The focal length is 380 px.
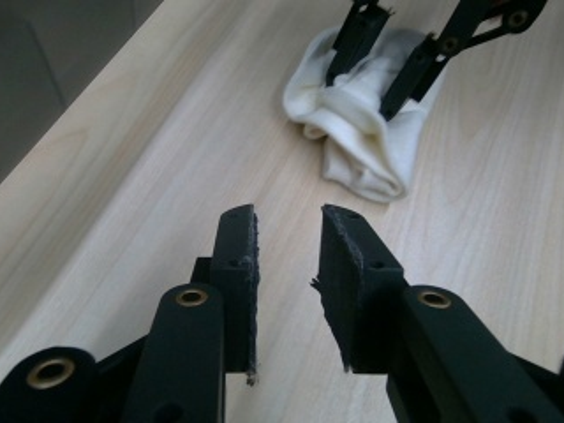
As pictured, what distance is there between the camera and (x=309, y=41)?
0.22 m

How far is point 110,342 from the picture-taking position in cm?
13.8

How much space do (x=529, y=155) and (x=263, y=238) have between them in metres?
0.15

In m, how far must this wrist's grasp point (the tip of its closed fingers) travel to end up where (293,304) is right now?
0.05

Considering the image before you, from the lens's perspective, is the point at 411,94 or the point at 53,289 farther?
the point at 411,94

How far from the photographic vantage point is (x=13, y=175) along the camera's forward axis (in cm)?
15.5

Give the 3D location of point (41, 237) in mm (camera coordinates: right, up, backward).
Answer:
(-97, -10, -148)

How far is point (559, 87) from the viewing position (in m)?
0.24

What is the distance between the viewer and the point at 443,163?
0.20 meters

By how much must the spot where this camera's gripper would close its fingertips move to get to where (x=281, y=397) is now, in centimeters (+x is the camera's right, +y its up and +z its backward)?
(-0.2, -6.2, -2.9)

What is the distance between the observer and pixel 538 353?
16.8 cm

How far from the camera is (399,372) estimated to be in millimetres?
75

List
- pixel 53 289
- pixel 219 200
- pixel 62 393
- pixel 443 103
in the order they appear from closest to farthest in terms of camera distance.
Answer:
1. pixel 62 393
2. pixel 53 289
3. pixel 219 200
4. pixel 443 103

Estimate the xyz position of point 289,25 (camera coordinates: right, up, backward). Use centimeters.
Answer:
(0.4, 10.8, -22.1)

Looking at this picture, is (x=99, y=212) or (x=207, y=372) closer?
(x=207, y=372)

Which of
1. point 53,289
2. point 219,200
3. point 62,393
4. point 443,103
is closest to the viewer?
point 62,393

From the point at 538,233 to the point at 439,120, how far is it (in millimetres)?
74

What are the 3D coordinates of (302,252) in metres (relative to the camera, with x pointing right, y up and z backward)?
(0.008, -0.018, -0.167)

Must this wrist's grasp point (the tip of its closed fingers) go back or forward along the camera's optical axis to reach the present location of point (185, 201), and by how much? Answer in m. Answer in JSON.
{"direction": "forward", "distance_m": 0.052}

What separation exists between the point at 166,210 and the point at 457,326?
0.418 ft

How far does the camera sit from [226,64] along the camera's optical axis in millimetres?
201

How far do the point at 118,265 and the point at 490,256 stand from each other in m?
0.17

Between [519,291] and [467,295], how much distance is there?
2.5cm

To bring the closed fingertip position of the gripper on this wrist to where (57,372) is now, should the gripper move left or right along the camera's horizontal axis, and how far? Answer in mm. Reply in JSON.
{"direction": "left", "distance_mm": 35}

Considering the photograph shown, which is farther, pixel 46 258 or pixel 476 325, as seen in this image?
pixel 46 258

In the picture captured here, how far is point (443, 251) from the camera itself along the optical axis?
0.590 feet

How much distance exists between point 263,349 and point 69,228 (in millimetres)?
93
